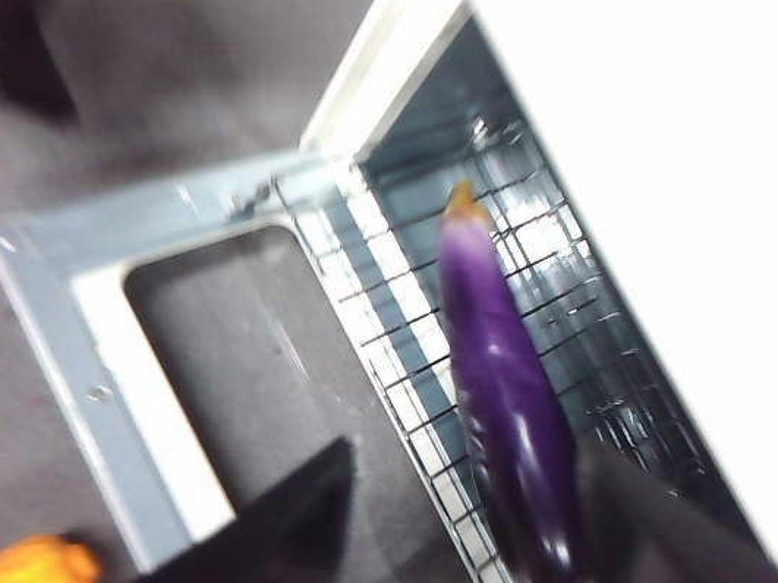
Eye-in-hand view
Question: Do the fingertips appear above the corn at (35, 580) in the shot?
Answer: yes

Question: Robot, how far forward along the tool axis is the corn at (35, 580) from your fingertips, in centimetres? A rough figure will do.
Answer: 9 cm

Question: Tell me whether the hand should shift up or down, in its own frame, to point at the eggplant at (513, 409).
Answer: down

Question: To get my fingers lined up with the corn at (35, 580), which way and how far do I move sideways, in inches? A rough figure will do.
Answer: left: 6 in

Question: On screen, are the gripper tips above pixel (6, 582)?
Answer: yes

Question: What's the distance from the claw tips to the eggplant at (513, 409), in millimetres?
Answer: 138 mm

